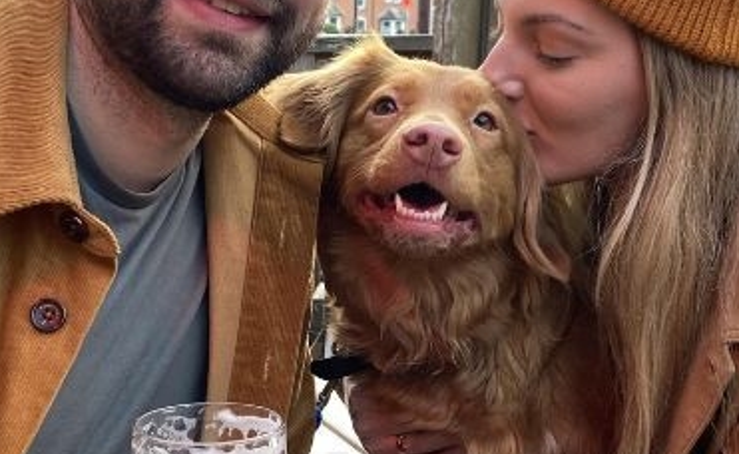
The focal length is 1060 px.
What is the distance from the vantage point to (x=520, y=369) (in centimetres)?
224

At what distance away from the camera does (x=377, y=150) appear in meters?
2.09

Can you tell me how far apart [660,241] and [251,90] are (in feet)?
2.45

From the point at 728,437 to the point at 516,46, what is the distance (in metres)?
0.83

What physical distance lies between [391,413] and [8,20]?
1184mm

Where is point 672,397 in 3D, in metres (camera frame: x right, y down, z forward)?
(0.52, 0.29, 1.84)

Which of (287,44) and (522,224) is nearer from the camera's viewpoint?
(287,44)

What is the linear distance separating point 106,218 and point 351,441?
1831 millimetres

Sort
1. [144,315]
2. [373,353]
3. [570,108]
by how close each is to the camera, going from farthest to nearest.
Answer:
1. [373,353]
2. [570,108]
3. [144,315]

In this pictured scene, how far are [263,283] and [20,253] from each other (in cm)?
46

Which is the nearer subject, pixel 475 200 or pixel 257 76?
pixel 257 76

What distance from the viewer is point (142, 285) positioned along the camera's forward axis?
5.50 ft

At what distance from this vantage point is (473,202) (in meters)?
2.06

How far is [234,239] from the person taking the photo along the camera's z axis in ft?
5.86

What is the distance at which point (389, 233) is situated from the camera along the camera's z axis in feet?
6.78

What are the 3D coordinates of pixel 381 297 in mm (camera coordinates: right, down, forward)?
(26, 152, 2308)

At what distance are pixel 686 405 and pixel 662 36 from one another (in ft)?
2.15

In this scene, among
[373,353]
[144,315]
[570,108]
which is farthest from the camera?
[373,353]

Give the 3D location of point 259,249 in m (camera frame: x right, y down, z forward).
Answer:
(-0.19, 0.04, 1.81)

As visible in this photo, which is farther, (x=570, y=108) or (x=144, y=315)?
(x=570, y=108)

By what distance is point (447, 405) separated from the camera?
226cm

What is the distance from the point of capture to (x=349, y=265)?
230cm

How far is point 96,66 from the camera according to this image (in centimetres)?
166
